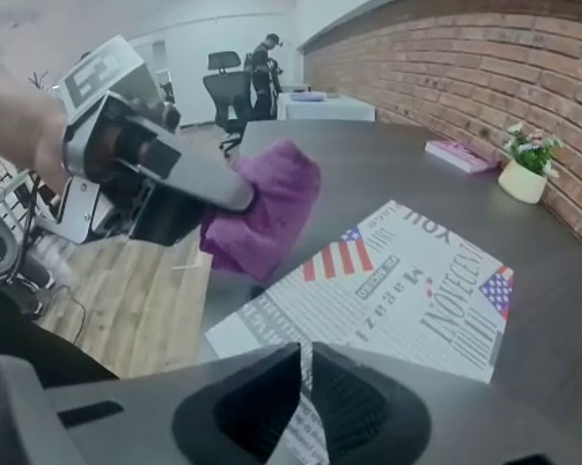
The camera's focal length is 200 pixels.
> What's the camera depth reading for the cloth @ (265, 211)? Roughly is fine.
6 in
> Which is nearer in depth, pixel (272, 258) or pixel (298, 65)?
pixel (272, 258)
> the camera and the book @ (401, 288) more than 2 in apart? Answer yes or no.
yes
